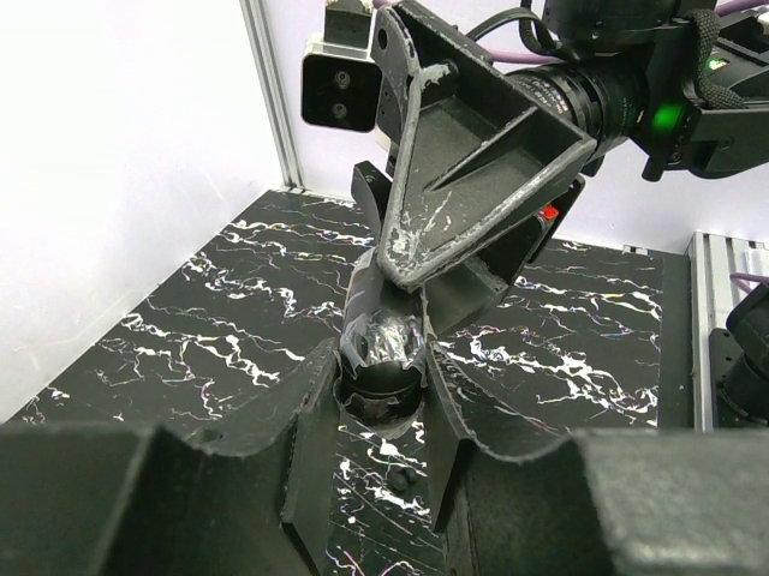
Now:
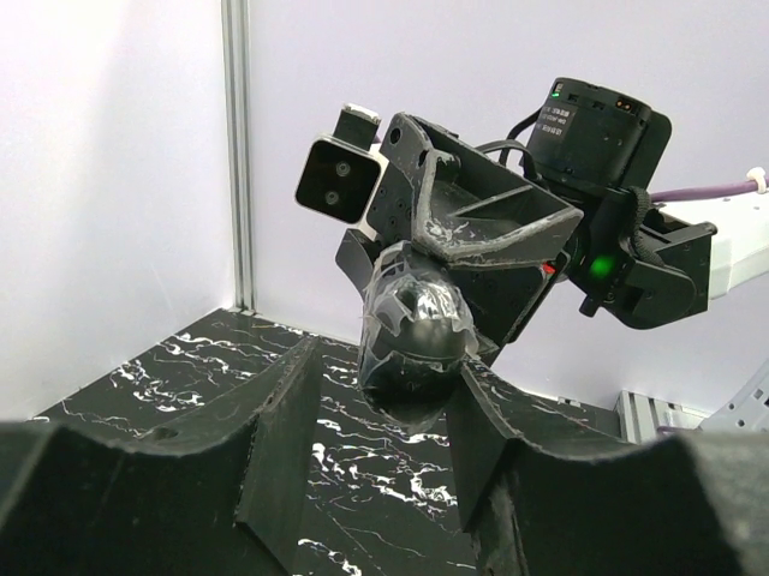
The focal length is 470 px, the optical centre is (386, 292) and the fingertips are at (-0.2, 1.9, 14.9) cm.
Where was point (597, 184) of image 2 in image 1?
[640, 28]
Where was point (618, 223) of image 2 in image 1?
[678, 65]
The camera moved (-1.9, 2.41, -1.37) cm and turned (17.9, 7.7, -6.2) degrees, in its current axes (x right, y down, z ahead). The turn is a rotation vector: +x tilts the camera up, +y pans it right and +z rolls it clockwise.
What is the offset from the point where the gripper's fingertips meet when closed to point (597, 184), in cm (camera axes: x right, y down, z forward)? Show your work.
Match in image 1: (640, 28)
Lens distortion: small
Without the rotation = (640, 28) rotated by (-17.9, -7.7, 6.2) degrees = (558, 227)
Disparity in y = 227 - 184 = 43 px
Pixels from centre = 227 - 292 = -65 px
Depth = (focal length · move down - pixels from centre · move ahead) / disparity = (470 · 2.41 - (-65) · (-1.37)) / 43 = (1132.7 - 89.05) / 43 = 1043.65 / 43 = 24.3 cm
Right of the camera = (x - centre x) · depth / focal length = (597 - 386) · 24.3 / 470 = 10.9 cm
Down from the camera = (y - centre y) · depth / focal length = (184 - 292) · 24.3 / 470 = -5.6 cm
Offset = (right, down, depth) - fingertips = (10.9, -5.6, 24.3) - (-0.2, 1.9, 14.9) = (11.1, -7.5, 9.4) cm
Between the fingers? no
